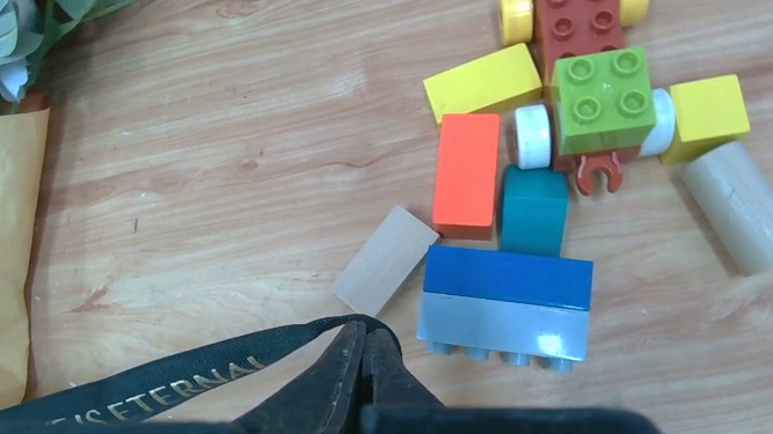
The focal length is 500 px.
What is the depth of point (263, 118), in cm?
26.3
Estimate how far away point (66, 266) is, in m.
0.272
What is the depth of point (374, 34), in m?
0.259
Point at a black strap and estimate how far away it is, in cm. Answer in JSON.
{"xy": [129, 396], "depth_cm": 23.2}
